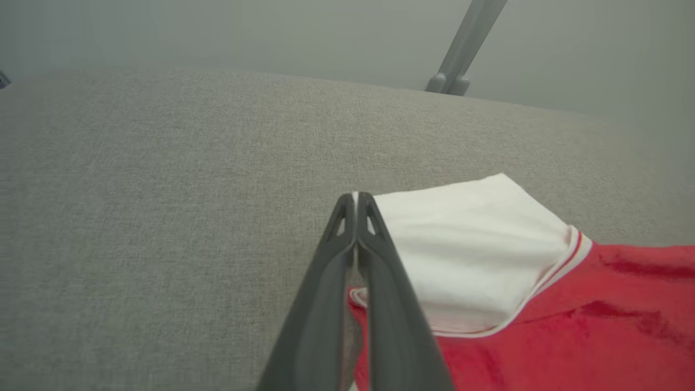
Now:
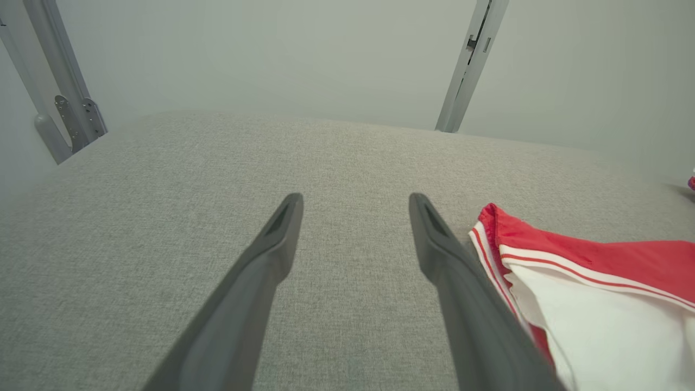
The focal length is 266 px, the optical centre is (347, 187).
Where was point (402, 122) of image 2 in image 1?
[399, 63]
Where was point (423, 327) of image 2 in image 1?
out of view
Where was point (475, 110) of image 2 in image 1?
[490, 51]
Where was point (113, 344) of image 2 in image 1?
out of view
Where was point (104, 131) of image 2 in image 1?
[3, 78]
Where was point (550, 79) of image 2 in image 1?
[586, 16]
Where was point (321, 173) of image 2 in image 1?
[305, 220]
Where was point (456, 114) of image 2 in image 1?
[467, 55]
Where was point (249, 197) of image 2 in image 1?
[186, 296]
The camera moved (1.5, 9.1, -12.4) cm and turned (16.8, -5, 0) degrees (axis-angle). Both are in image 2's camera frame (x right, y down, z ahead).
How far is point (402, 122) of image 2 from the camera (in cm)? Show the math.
In image 1: (399, 63)
Lens distortion: small
Corrected for the turn = (399, 63) rotated by (-16.8, 5, 0) degrees = (418, 147)
Disparity in y = 147 − 122 = 25 px
Pixels from centre = 147 − 187 = -40 px
Depth = (focal length × move down − pixels from centre × move ahead) / disparity = (266 × 9.1 − (-40) × (-12.4)) / 25 = (2420.6 − 496) / 25 = 1924.6 / 25 = 77.0 cm
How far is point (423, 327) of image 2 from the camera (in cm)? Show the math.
In image 1: out of view, so can't triangulate
Estimated depth ≈ 17.7 cm
